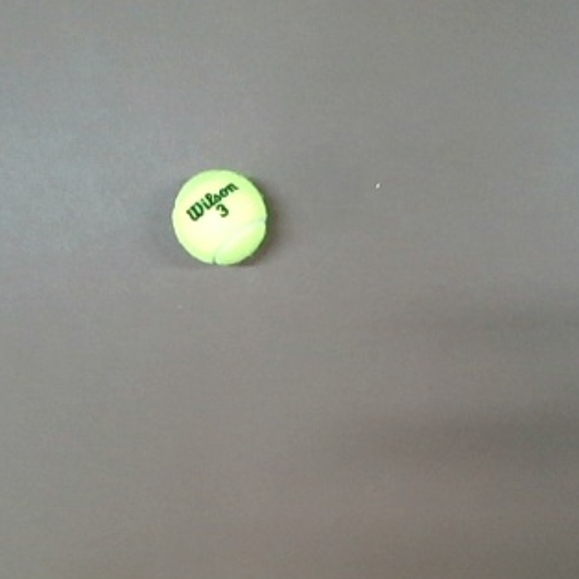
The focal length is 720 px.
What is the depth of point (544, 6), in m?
0.529
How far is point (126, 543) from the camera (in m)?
0.620
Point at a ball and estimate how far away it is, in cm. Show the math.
Position in the image: (220, 212)
Edges: (172, 217), (266, 217)
Size in pixels = 266 - 172 = 94 px
True size ≈ 6.7 cm
Distance from the camera = focal length · true size / size in pixels = 720 · 6.7 / 94 = 51.3 cm
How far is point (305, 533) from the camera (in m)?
0.618
